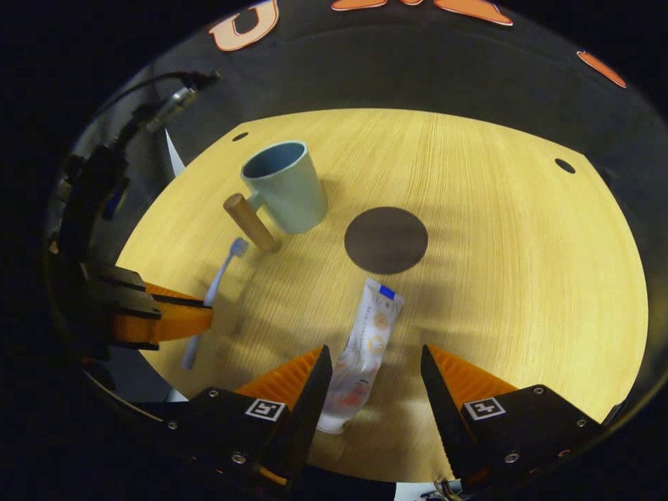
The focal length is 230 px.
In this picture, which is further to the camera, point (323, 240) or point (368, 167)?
point (368, 167)

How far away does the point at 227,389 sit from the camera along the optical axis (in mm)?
182

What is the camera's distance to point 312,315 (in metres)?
0.212

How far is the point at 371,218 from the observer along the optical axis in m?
0.257

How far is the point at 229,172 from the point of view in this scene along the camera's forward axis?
42.3 cm

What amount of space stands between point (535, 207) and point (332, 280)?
300 mm

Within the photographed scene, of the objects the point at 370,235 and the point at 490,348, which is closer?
the point at 490,348

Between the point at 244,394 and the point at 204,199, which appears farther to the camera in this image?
the point at 204,199

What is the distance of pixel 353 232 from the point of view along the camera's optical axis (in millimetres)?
252

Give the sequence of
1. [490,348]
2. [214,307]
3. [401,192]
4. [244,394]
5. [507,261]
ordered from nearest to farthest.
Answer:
1. [244,394]
2. [490,348]
3. [507,261]
4. [214,307]
5. [401,192]

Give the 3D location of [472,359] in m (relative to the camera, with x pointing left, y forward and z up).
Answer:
(-0.119, 0.148, -0.112)

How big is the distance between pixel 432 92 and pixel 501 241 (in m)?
0.426

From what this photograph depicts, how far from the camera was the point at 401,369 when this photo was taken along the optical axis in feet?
0.533

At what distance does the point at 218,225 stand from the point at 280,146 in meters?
0.180

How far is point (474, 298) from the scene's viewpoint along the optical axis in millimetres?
179

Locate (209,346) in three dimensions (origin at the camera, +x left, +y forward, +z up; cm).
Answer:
(15.7, 21.7, -12.8)

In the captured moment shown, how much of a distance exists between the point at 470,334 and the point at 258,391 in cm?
18.1

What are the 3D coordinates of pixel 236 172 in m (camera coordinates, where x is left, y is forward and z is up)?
(0.212, 0.415, 0.185)

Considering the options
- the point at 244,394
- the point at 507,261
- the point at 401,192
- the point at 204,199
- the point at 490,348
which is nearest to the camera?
the point at 244,394

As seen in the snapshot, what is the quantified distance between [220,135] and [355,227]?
773 mm

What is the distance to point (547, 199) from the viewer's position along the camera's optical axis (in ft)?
0.697

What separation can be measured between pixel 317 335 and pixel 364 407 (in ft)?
0.294

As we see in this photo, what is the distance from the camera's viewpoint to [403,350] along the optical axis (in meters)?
0.172
